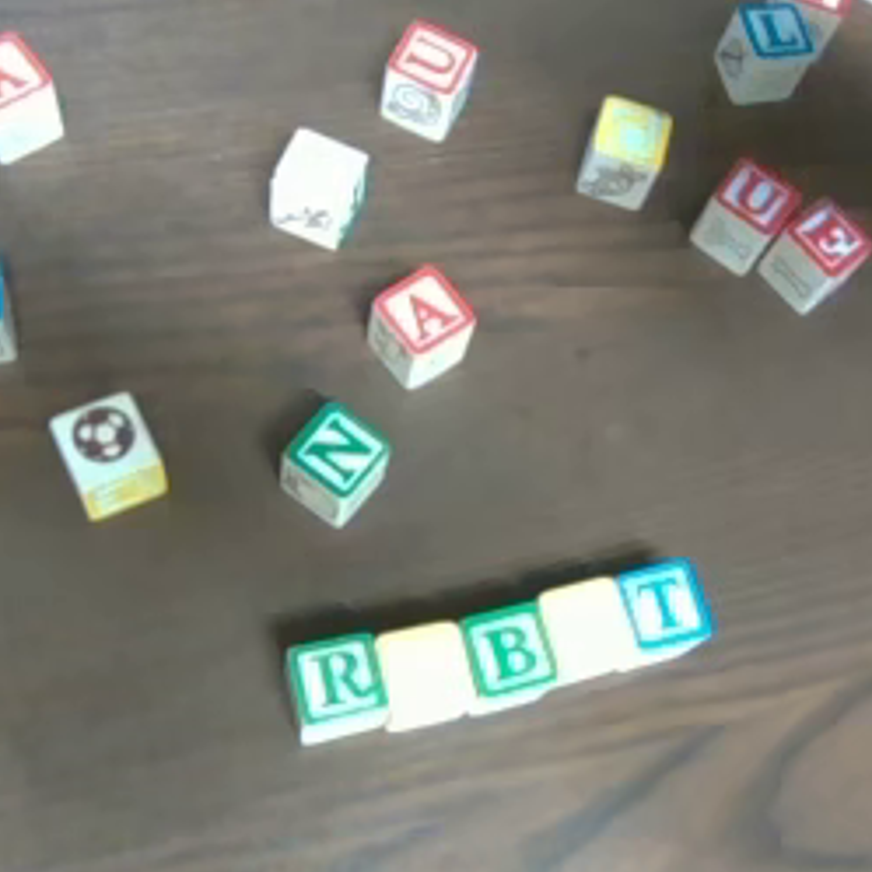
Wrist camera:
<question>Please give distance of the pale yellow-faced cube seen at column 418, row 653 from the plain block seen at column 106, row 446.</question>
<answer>about 13.1 centimeters</answer>
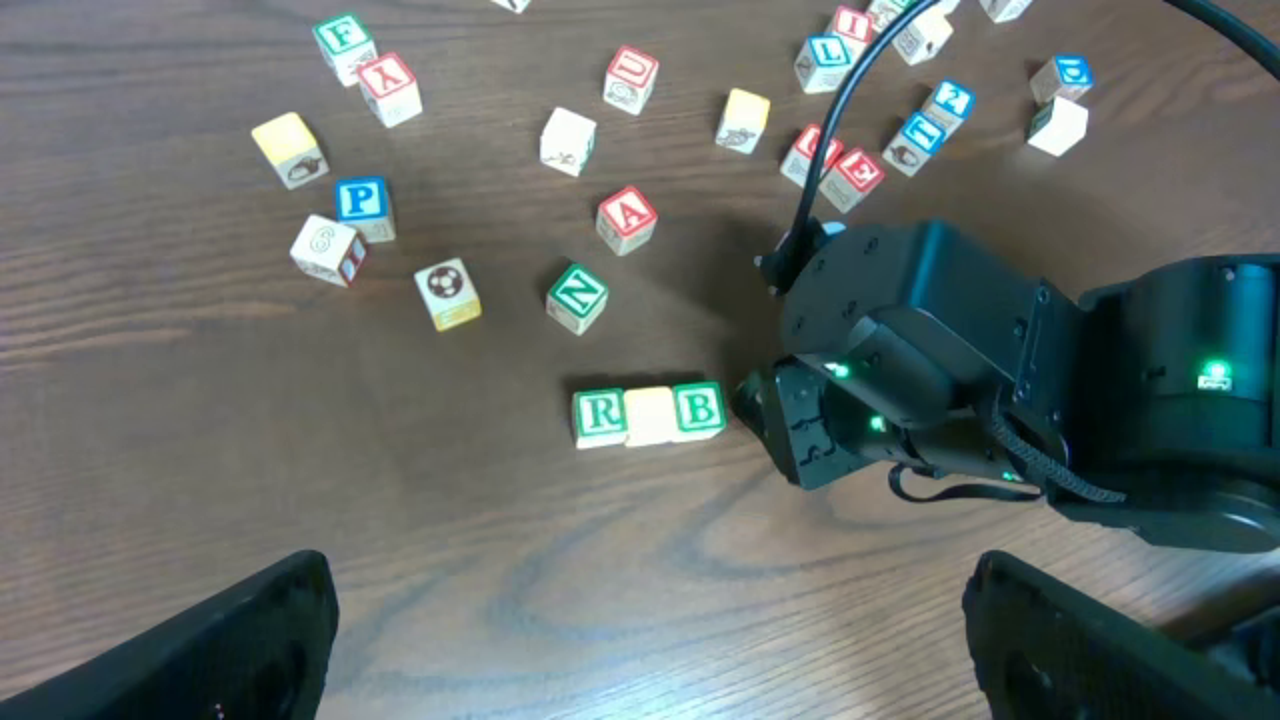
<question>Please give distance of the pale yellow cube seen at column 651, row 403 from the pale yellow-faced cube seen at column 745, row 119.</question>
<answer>about 23.2 centimeters</answer>
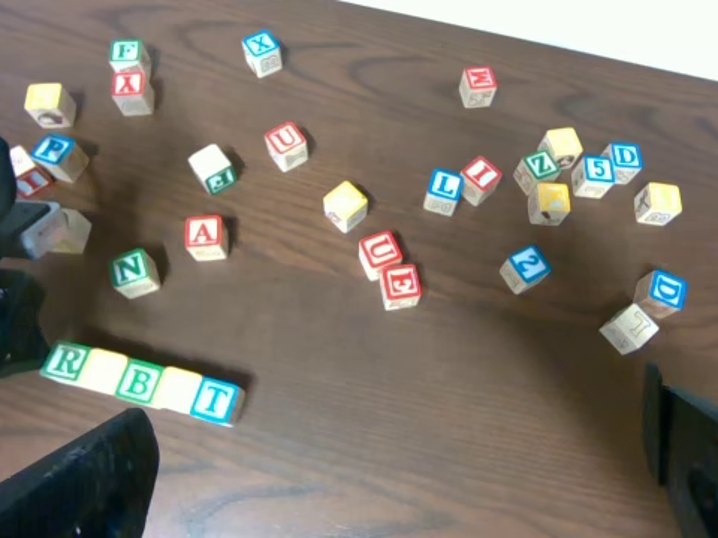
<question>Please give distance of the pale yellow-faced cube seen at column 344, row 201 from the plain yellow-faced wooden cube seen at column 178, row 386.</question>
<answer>about 20.9 centimeters</answer>
